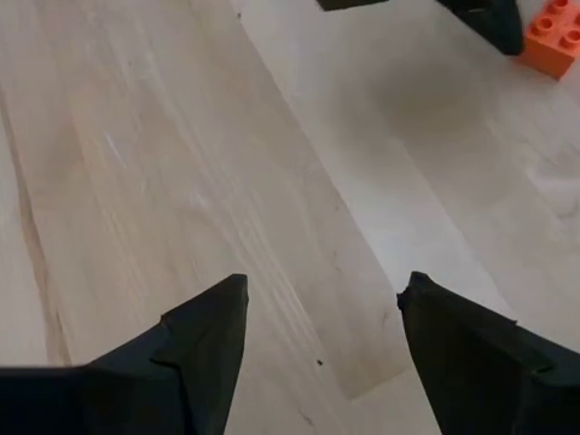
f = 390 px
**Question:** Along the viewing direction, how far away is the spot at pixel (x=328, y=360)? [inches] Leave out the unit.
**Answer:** 8

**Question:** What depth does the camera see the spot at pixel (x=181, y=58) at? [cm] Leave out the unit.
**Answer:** 28

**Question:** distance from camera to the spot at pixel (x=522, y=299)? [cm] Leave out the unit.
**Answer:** 20

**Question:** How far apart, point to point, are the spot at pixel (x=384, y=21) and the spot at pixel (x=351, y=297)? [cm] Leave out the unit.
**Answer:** 18

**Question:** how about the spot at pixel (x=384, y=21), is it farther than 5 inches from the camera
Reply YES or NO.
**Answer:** YES.

